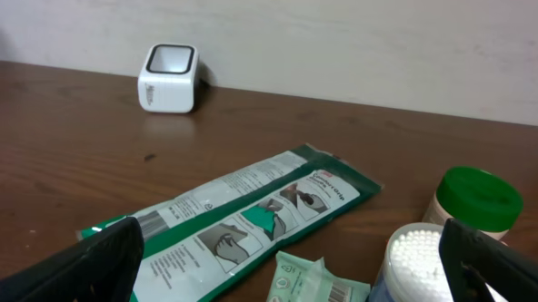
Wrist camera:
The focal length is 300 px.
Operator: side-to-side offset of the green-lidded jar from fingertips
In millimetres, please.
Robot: 164 millimeters right
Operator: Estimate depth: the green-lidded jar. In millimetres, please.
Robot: about 257 millimeters
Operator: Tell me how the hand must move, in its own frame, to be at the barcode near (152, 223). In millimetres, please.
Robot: 132 millimeters left, then 122 millimeters down, then 150 millimeters forward
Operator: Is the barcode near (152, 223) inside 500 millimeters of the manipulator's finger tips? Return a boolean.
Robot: true
